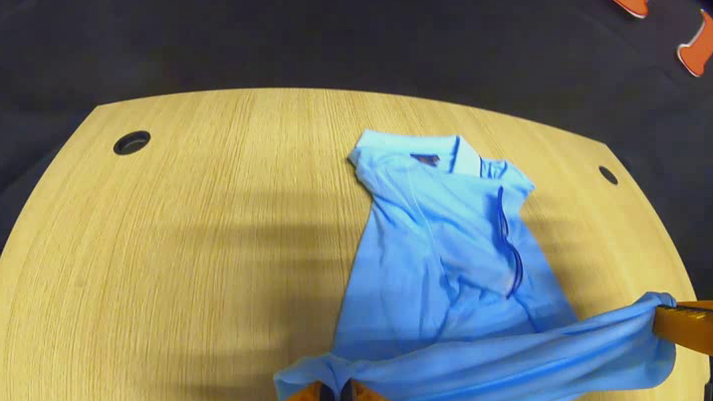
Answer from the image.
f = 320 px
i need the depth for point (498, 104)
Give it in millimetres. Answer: 544mm
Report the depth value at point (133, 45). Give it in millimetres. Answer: 326mm
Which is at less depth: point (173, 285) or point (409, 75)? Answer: point (173, 285)
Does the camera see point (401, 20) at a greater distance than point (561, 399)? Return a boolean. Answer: true
